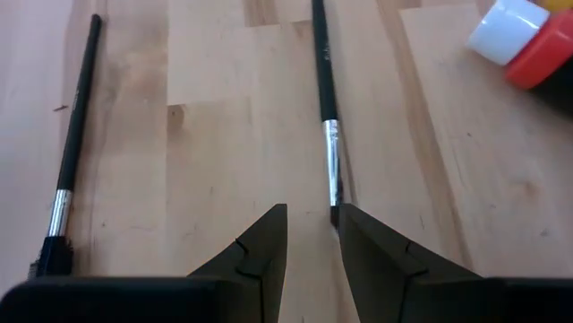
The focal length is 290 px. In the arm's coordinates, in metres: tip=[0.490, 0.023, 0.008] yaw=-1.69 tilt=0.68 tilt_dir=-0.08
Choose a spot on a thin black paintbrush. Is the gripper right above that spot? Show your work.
Thin black paintbrush: at (52, 265)
Going straight down, the gripper lands at: (313, 222)
Error right in the picture ≈ -0.111 m
Error up in the picture ≈ -0.018 m
Picture right, in the arm's axes = (cos(yaw), sin(yaw)) = (cos(-1.69), sin(-1.69)) = (-0.119, -0.993)
Picture up, in the arm's axes = (-sin(yaw), cos(yaw)) = (0.993, -0.119)
Move = error right × picture right + error up × picture up = -0.111 × (-0.119, -0.993) + (-0.018) × (0.993, -0.119) = (-0.005, 0.112) m
Target = tip + move = (0.490, 0.023) + (-0.005, 0.112) = (0.485, 0.135) m
Distance to move = √((-0.005)² + 0.112²) = 0.112 m
Lined up (within 0.02 m)? 0.112 ≥ 0.02, so no
